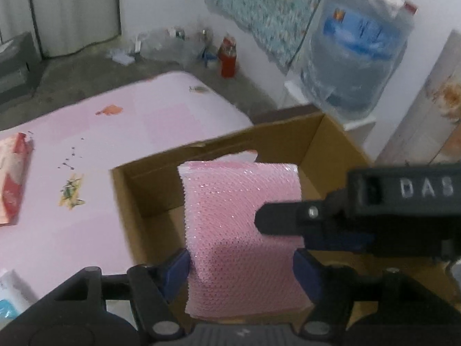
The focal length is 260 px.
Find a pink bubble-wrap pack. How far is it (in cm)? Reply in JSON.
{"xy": [242, 270], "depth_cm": 15.1}
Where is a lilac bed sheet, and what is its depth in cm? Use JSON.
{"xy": [59, 235], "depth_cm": 29.9}
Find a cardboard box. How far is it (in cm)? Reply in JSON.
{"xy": [311, 141], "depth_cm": 37.5}
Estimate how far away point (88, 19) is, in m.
1.366
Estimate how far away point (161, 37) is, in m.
1.470
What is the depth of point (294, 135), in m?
0.347
